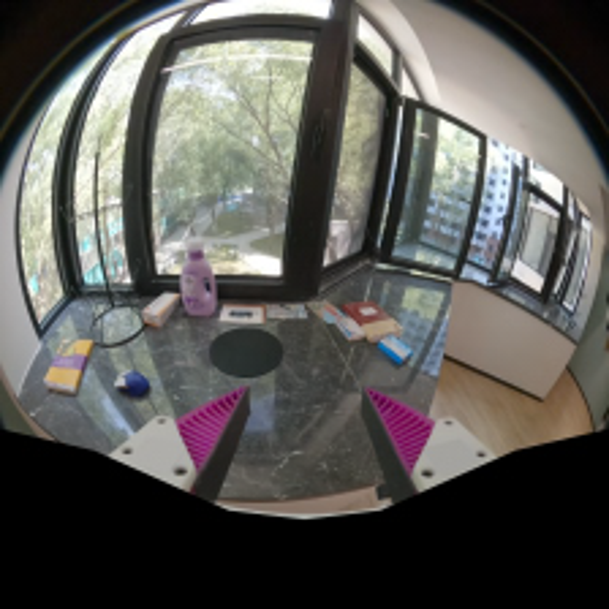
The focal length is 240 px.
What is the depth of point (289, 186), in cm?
75.8
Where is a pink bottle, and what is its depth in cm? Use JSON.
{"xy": [197, 278], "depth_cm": 72.0}
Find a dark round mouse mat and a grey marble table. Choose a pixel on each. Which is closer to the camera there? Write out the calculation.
Dark round mouse mat: pixel (246, 352), depth ≈ 67.4 cm
Grey marble table: pixel (305, 395), depth ≈ 56.5 cm
Comparison: 56.5 < 67.4
Closer to the camera: grey marble table
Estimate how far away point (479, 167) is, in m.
1.023
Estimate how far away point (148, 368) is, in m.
0.544
